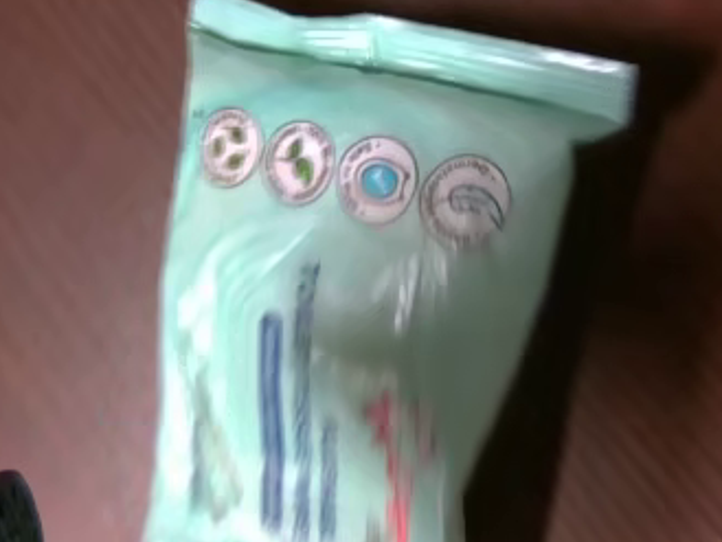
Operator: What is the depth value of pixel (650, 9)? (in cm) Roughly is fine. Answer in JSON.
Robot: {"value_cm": 13}
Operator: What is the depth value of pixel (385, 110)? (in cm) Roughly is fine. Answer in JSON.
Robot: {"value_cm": 11}
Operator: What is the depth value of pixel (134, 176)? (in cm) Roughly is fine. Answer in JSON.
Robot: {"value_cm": 17}
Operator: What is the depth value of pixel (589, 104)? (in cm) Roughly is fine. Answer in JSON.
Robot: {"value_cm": 11}
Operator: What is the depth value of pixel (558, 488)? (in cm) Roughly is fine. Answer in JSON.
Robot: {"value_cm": 14}
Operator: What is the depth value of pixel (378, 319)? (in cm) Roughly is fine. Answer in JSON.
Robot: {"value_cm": 11}
